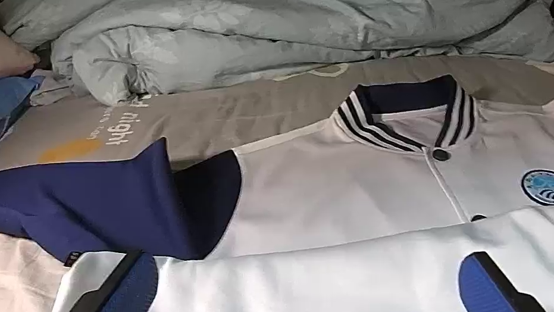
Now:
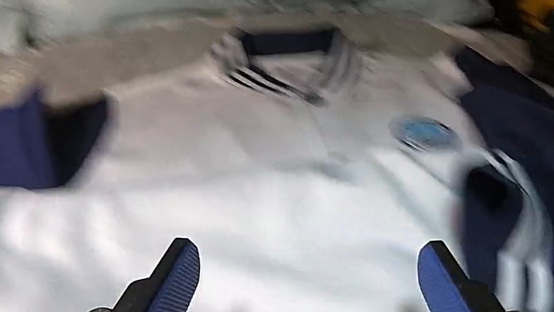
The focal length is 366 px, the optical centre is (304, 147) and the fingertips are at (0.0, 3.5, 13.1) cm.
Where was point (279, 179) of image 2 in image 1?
[426, 242]
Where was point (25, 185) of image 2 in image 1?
[158, 246]
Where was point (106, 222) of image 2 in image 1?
[258, 290]
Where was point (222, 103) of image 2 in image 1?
[350, 161]
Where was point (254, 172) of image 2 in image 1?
[401, 235]
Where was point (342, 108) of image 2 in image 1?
[465, 161]
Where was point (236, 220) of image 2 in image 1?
[390, 285]
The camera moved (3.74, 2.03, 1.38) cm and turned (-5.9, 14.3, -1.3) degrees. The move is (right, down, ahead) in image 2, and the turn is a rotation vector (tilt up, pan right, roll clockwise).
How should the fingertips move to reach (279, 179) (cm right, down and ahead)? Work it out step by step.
Match in image 1: (426, 242)
Lens distortion: too large to triangulate
Depth by eye ≈ 23.5 cm
Right of the camera = (x - centre x) × depth / focal length = (279 - 304) × 23.5 / 366 = -1.6 cm
Down from the camera = (y - centre y) × depth / focal length = (179 - 147) × 23.5 / 366 = 2.1 cm
Offset = (right, down, depth) - fingertips = (-1.6, 2.1, 23.5) - (0.0, 3.5, 13.1) = (-1.6, -1.4, 10.4) cm
Would closing now pinch that exact spot? no
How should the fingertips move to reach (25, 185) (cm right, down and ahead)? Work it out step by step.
Match in image 1: (158, 246)
Lens distortion: noticeable, but triangulation still works here
With the camera's turn undone = (158, 246) rotated by (5.9, -14.3, 1.3) degrees = (41, 213)
Parallax in y = 213 - 185 = 28 px
Pixels from centre = 213 - 147 = 66 px
Depth = (focal length × move down - pixels from centre × move ahead) / parallax = (366 × 2.03 - 66 × 1.38) / 28 = (742.98 - 91.08) / 28 = 651.9 / 28 = 23.3 cm
Right of the camera ≈ -22.7 cm
Down from the camera ≈ 3.1 cm
Offset = (right, down, depth) - fingertips = (-22.7, 3.1, 23.3) - (0.0, 3.5, 13.1) = (-22.7, -0.4, 10.2) cm
Would closing now pinch that exact spot? no
